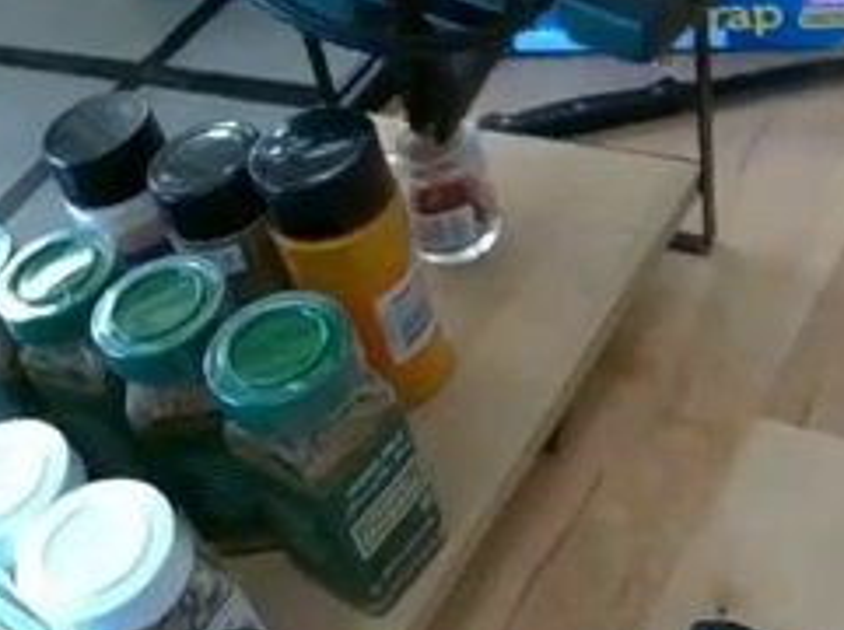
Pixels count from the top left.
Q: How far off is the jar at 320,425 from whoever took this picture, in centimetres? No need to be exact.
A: Approx. 32 centimetres.
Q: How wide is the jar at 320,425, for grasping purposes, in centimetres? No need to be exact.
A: Approx. 5 centimetres.
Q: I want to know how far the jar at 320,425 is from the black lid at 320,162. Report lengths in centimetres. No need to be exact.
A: Approx. 10 centimetres.
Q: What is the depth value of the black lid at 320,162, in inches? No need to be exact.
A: Approx. 14 inches.
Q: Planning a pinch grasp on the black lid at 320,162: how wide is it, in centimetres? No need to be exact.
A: Approx. 4 centimetres.
